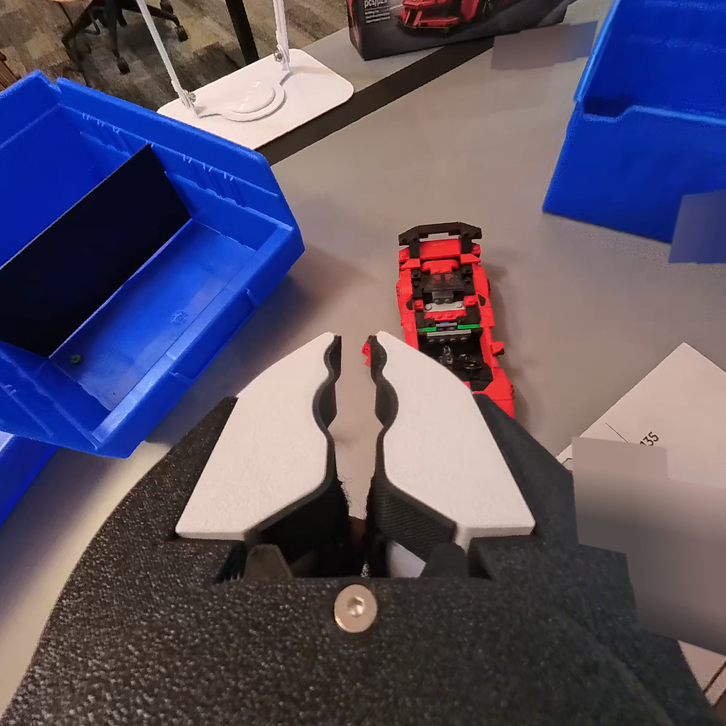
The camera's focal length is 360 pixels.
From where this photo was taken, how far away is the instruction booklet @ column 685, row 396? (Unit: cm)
25.1
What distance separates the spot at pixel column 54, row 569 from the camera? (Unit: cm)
23.6
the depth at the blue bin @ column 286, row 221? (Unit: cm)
26.7
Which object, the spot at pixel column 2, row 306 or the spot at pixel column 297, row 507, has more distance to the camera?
spot at pixel column 2, row 306
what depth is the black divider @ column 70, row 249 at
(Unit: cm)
28.0
